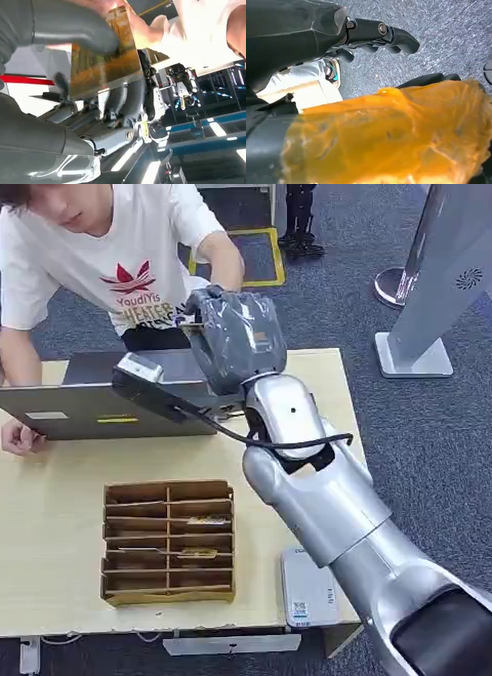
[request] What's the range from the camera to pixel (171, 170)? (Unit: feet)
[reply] 6.4
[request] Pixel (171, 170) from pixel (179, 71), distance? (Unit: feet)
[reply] 8.7
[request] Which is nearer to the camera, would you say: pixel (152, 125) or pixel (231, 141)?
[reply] pixel (152, 125)
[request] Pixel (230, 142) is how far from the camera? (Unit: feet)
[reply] 11.2
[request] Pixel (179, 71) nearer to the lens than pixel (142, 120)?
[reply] No
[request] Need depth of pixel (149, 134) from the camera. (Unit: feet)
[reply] 6.6
